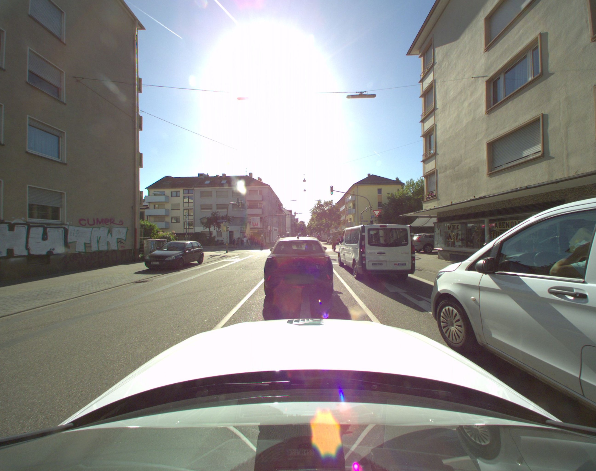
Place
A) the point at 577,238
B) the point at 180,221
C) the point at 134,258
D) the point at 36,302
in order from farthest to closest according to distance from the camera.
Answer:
the point at 180,221 > the point at 134,258 > the point at 36,302 > the point at 577,238

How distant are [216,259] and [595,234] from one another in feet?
56.5

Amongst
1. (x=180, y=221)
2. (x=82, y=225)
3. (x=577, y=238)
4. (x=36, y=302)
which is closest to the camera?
(x=577, y=238)

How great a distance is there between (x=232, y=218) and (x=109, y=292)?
1508 inches

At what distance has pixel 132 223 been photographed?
14.1 metres

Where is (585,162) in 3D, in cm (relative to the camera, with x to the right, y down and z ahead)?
(825, -205, 649)

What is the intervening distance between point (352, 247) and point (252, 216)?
41.1 m

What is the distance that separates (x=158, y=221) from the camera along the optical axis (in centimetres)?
4782

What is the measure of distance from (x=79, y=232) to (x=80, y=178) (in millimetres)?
2575

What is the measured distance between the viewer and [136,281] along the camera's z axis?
853cm

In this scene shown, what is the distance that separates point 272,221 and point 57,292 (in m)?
45.5

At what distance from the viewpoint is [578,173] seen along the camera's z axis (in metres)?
5.72

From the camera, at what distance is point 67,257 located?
10.3m

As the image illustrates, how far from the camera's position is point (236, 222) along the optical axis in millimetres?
47460

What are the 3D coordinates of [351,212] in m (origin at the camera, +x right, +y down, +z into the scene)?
(10.45, -4.47, 47.21)

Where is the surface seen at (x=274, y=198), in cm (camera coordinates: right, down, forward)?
(-701, -914, 5710)

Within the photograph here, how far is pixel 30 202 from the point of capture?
29.1 feet

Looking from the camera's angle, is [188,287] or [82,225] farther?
[82,225]

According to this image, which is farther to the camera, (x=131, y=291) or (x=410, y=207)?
(x=410, y=207)

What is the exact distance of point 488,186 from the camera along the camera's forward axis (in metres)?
9.96

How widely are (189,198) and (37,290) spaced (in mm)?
47849

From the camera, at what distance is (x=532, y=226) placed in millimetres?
2157

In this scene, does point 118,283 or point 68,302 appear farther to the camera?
point 118,283
